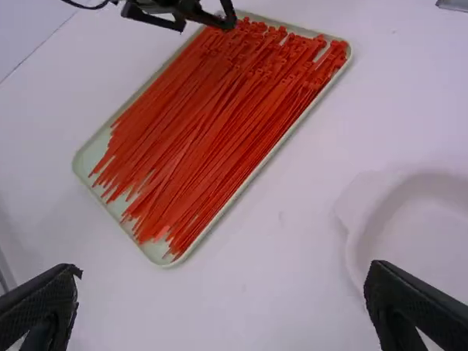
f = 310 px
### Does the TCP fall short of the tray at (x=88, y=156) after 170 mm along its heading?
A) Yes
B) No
A

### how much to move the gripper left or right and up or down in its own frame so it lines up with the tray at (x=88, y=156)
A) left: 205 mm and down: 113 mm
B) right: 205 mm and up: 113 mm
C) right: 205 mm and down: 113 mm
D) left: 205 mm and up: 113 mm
A

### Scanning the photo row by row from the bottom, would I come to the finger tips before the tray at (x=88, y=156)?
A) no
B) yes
B

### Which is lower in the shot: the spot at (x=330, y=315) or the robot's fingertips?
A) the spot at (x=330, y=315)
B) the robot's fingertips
A

